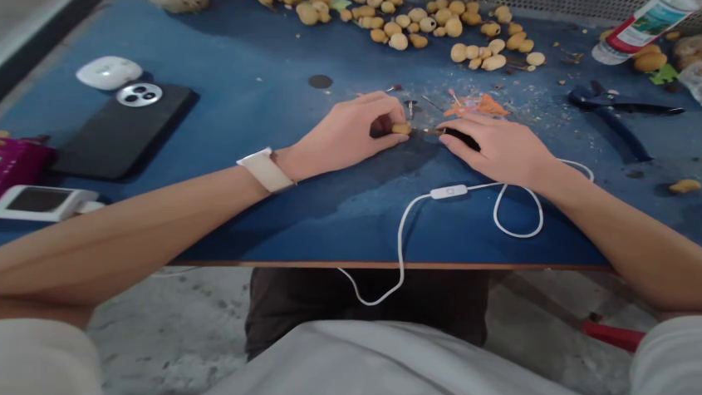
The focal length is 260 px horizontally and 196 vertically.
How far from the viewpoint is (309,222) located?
0.309m

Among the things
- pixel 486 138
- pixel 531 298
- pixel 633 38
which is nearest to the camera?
pixel 486 138

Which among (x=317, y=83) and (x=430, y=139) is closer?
(x=430, y=139)

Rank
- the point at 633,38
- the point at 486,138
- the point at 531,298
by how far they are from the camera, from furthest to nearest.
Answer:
the point at 531,298
the point at 633,38
the point at 486,138

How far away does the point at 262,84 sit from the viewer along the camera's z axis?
14.23 inches

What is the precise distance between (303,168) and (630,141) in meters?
0.465

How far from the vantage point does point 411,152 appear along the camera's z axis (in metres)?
0.315

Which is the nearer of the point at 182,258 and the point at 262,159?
the point at 262,159

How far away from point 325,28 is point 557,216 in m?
0.503

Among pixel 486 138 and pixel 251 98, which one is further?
pixel 251 98

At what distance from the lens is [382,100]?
257 millimetres

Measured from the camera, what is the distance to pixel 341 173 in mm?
317

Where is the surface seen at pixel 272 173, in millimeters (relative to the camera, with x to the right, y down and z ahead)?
(-70, -32, 263)

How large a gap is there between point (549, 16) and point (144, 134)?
0.694 metres

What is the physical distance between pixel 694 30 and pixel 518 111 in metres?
0.475

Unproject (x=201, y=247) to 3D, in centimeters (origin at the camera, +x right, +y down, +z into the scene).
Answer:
(-14.4, 6.1, 31.8)

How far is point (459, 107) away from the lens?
12.78 inches

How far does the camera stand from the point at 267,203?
12.49 inches

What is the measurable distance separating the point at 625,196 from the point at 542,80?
0.263 meters

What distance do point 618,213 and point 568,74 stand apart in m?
0.327

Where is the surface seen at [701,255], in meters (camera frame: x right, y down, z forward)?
(0.335, 0.079, 0.198)

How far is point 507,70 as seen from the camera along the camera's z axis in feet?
1.099

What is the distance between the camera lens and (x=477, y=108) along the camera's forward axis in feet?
1.052
